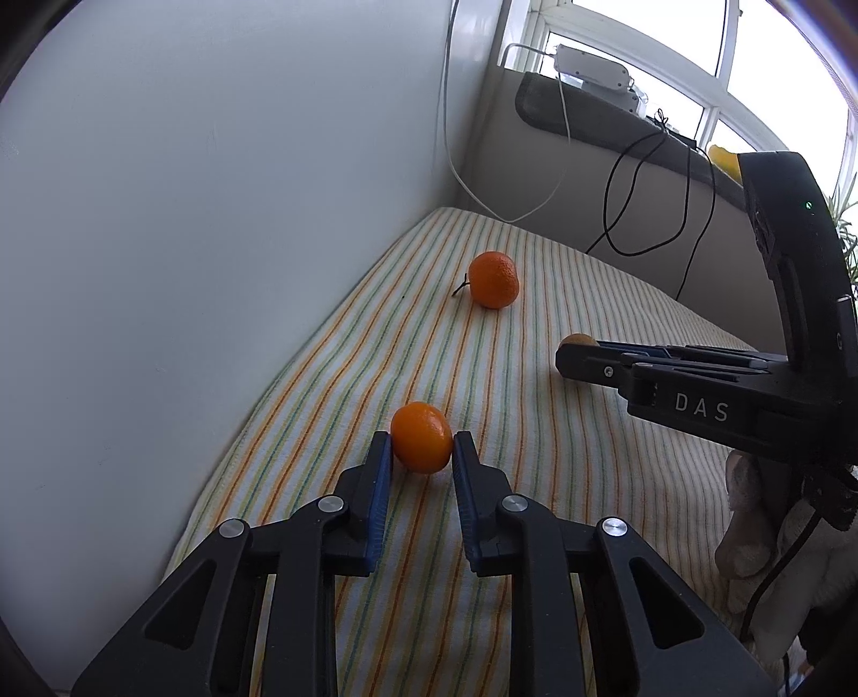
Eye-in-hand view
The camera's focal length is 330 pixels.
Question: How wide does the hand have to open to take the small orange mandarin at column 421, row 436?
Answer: 0.9 in.

